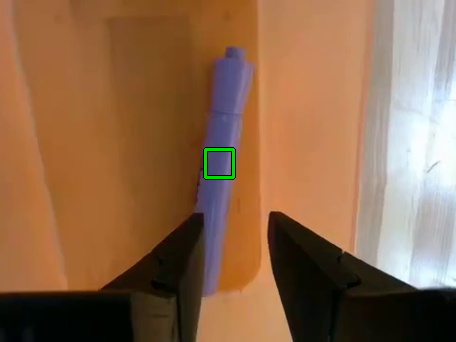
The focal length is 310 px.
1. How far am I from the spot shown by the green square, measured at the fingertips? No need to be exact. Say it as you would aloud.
Four centimetres
